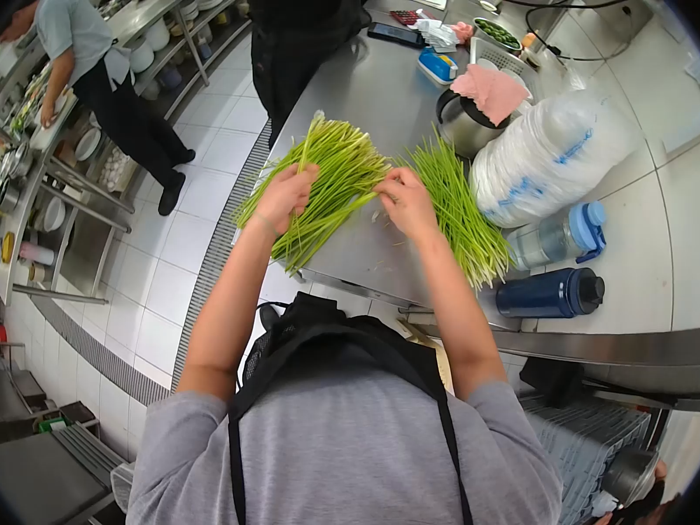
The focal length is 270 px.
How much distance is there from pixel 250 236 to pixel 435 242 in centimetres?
25.2

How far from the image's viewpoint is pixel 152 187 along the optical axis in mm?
1367

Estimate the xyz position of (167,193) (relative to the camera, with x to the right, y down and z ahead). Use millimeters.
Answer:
(-1078, -411, 1292)

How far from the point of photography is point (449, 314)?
36.0 centimetres

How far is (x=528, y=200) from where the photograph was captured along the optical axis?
0.34m

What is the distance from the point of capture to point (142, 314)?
1.19 meters

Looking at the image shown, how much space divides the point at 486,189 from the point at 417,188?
0.511ft

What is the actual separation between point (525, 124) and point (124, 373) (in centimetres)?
209.2

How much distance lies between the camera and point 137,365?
1.15m

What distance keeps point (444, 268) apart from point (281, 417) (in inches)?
11.27

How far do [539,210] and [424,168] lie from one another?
0.763ft

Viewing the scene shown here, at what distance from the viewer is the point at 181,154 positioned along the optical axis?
1.36m

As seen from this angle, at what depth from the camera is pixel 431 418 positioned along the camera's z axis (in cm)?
20.5

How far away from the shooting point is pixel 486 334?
325 mm

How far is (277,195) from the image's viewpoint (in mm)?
322

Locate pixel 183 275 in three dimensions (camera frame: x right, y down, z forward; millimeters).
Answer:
(-908, 72, 1273)

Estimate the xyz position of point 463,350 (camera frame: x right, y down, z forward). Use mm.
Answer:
(157, 120, 334)
